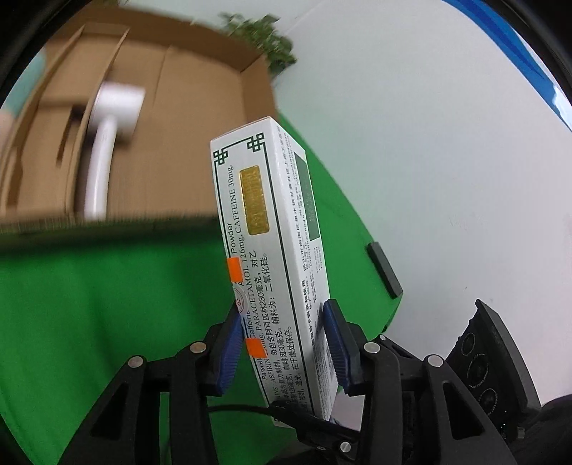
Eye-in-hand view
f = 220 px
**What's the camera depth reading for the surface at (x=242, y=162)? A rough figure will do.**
9 cm

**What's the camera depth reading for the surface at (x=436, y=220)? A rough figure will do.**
50 cm

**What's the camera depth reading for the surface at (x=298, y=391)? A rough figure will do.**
10 cm

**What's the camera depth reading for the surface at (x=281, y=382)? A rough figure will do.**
10 cm

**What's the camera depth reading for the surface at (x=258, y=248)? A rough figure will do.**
9 cm

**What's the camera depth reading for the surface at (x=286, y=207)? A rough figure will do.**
9 cm

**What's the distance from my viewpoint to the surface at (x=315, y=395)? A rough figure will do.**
10 cm

